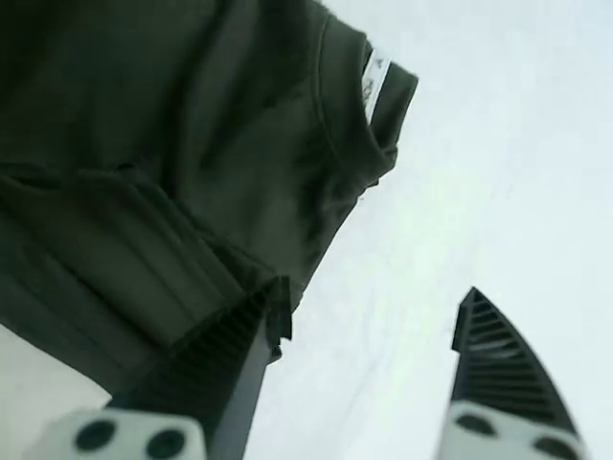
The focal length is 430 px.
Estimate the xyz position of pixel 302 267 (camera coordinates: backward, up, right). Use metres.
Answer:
(-0.200, -0.017, -0.006)

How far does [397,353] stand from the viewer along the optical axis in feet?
0.746

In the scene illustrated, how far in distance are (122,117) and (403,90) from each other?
0.402ft

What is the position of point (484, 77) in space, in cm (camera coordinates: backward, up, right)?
(-24.4, 8.6, 9.5)

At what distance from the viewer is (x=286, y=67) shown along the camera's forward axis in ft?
0.628

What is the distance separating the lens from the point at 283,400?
0.210m

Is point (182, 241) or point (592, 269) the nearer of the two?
point (182, 241)

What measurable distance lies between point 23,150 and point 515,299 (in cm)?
25.5

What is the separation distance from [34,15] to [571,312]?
1.028ft

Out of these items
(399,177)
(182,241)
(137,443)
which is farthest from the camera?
(399,177)

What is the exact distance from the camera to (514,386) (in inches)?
3.31

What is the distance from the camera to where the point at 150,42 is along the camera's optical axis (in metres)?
0.187

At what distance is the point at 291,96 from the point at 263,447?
0.164 metres

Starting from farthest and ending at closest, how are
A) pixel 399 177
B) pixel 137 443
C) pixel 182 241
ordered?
pixel 399 177, pixel 182 241, pixel 137 443

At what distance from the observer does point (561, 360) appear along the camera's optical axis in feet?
0.846

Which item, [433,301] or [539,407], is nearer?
[539,407]

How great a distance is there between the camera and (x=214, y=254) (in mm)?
185

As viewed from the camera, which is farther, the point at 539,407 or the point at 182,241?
the point at 182,241

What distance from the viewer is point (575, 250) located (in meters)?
0.262

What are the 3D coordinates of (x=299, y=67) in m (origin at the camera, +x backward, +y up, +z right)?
(-0.191, 0.072, -0.007)

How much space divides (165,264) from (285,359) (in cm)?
7.4

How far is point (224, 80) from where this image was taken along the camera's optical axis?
192 millimetres

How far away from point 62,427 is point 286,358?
0.471 ft
